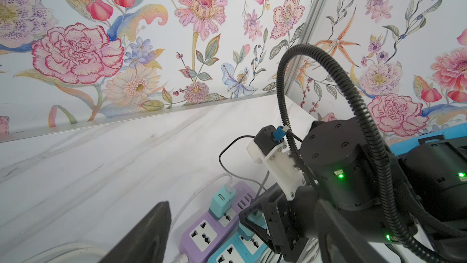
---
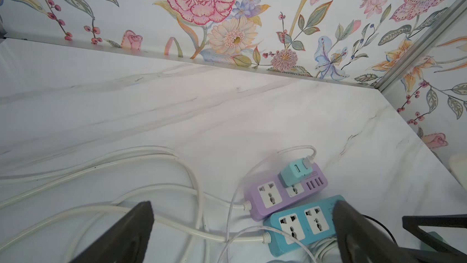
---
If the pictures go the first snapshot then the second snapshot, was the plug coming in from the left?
yes
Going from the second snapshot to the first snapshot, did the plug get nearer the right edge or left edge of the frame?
left edge
